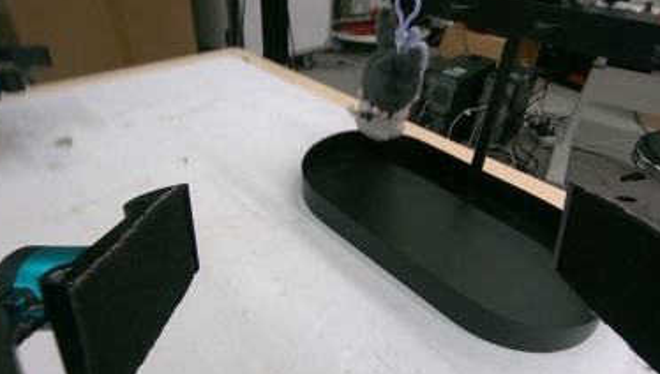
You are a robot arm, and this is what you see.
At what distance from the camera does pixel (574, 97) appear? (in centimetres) About 239 centimetres.
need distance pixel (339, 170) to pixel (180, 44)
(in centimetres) Best guess: 191 centimetres.
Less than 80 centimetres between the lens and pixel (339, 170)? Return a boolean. true
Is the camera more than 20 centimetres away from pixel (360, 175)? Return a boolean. true
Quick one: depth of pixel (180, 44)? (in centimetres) It's about 201 centimetres away.
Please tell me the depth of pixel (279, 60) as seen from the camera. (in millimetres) About 1553 millimetres.
